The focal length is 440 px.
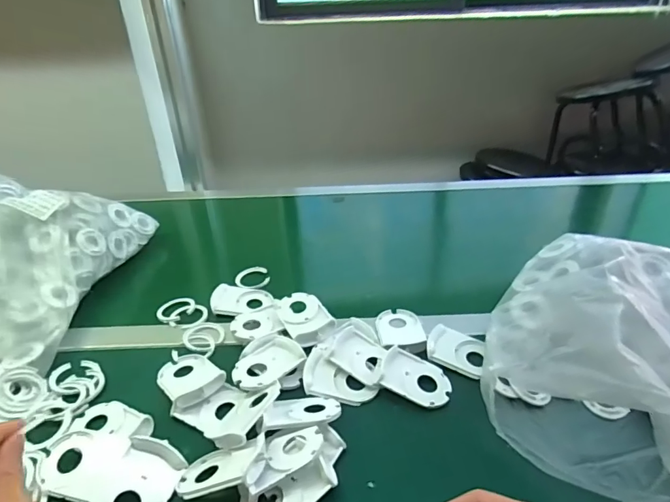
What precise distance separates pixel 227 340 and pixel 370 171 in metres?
1.962

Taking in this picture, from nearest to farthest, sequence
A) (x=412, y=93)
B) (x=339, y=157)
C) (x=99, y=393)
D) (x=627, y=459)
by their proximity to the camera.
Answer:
(x=627, y=459)
(x=99, y=393)
(x=412, y=93)
(x=339, y=157)

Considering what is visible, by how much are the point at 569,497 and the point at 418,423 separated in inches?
5.70

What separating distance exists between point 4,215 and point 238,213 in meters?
1.706

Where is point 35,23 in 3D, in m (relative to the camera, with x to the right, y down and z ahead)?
(-0.992, -0.754, 1.459)

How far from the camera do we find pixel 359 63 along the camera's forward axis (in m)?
2.156

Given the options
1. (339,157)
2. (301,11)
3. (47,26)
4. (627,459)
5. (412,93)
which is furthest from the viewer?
(339,157)

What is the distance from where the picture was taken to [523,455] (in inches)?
16.38

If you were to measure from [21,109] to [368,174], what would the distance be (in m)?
1.566

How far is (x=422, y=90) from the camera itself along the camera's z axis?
85.20 inches

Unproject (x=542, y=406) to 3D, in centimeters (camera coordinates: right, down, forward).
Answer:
(22.0, 16.4, 46.5)

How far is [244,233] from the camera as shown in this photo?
234.3 centimetres

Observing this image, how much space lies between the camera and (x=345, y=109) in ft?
7.451

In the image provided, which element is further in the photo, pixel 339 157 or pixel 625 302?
pixel 339 157

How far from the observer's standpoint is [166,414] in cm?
47.9

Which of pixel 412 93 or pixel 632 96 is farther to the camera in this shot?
pixel 412 93

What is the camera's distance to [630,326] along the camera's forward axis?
0.438 meters

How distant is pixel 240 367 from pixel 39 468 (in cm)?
20.3

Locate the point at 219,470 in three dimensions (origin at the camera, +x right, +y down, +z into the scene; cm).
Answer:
(-10.6, 20.1, 40.9)

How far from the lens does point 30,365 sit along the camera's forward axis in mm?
526

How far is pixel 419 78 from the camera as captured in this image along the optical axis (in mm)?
2130

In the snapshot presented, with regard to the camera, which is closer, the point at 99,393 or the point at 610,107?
the point at 99,393

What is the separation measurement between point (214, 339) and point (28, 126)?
1.488m
